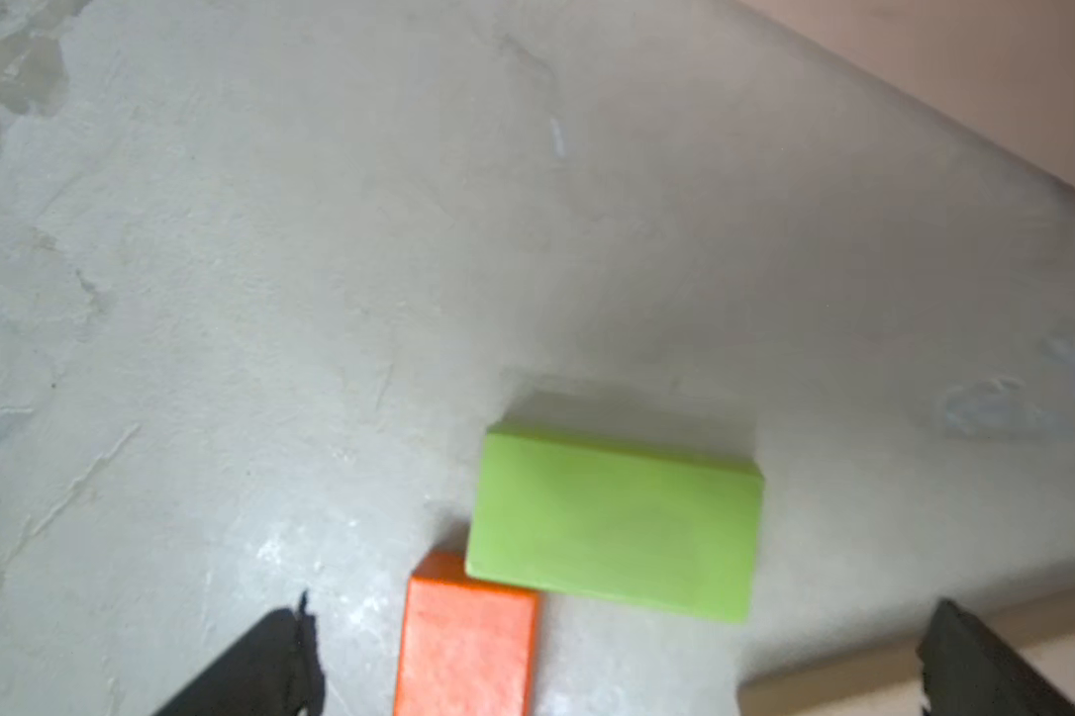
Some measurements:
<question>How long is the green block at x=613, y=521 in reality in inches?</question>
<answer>2.4</answer>
